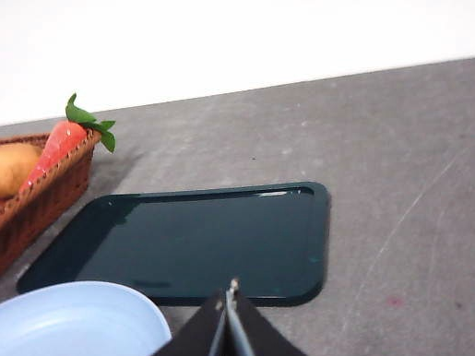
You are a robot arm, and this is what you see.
the dark tray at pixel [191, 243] depth:
372 millimeters
wrist cam up-down from the gripper axis to the blue plate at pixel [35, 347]:
down 129 millimeters
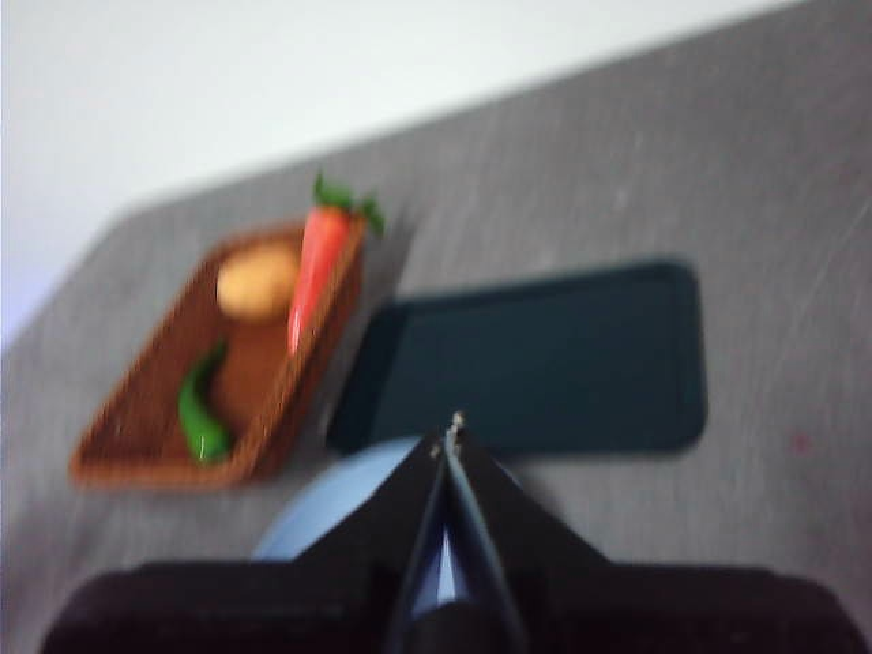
the tray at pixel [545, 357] depth:
431 millimeters
